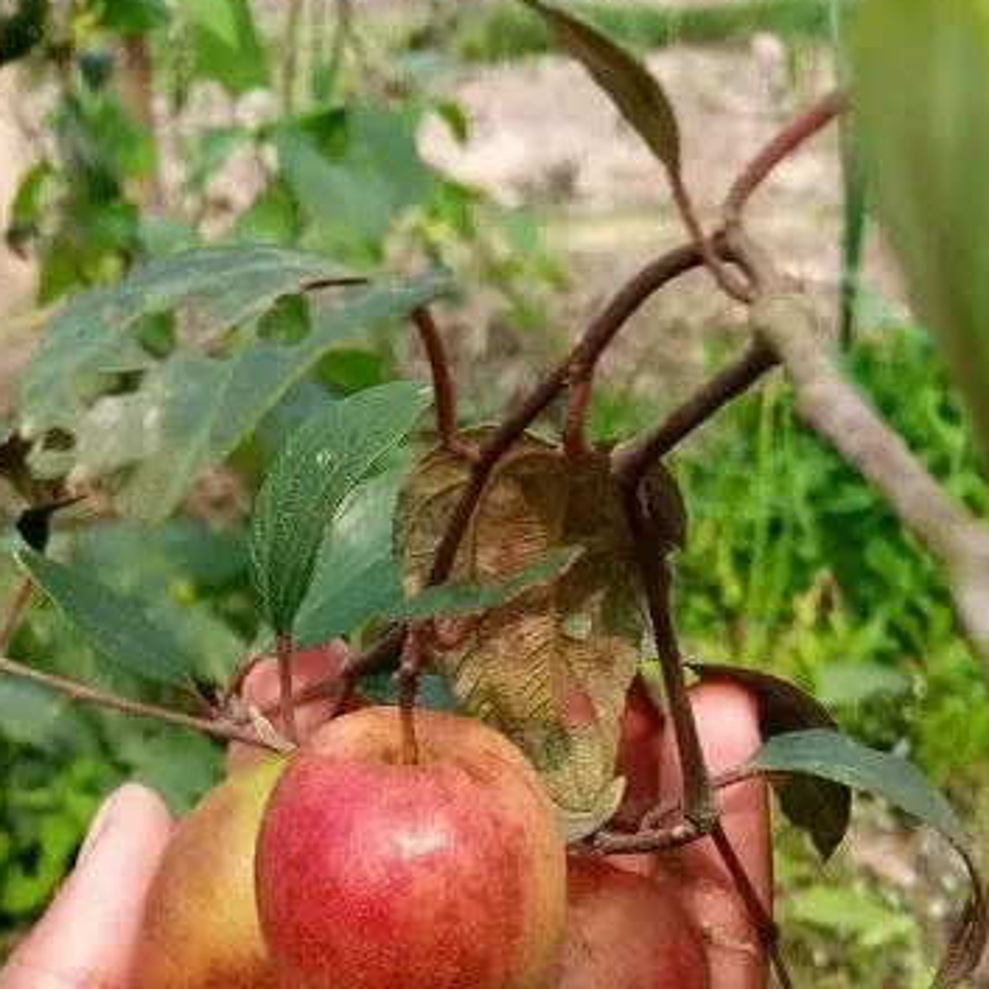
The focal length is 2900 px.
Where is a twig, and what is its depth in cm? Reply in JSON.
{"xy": [553, 388], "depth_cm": 33.2}
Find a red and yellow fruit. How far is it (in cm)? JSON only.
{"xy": [410, 886], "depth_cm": 34.8}
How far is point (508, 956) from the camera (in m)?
0.357
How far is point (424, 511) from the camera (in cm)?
37.6
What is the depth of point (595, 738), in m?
0.392
